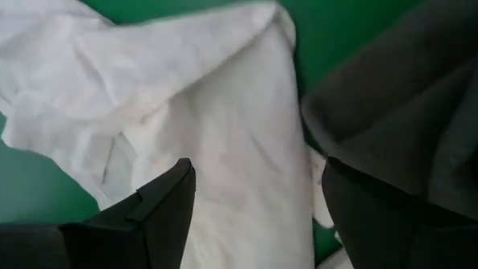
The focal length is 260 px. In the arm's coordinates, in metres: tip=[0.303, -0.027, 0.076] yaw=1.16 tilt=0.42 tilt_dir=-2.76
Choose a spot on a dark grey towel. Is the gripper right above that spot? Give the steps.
Dark grey towel: at (396, 108)
Where the gripper would land: (277, 152)
Offset right in the picture ~ 0.065 m
Offset up in the picture ~ 0.027 m
Picture right, in the arm's axes = (cos(yaw), sin(yaw)) = (cos(1.16), sin(1.16)) = (0.399, 0.917)
Picture up, in the arm's axes = (-sin(yaw), cos(yaw)) = (-0.917, 0.399)
Move = offset right * picture right + offset up * picture up = 0.065 * (0.399, 0.917) + 0.027 * (-0.917, 0.399) = (0.001, 0.070) m
New position = tip + move = (0.303, -0.027) + (0.001, 0.070) = (0.304, 0.043) m
Distance to move = sqrt(0.001**2 + 0.070**2) = 0.070 m
Lined up (within 0.02 m)? 0.070 >= 0.02, so no
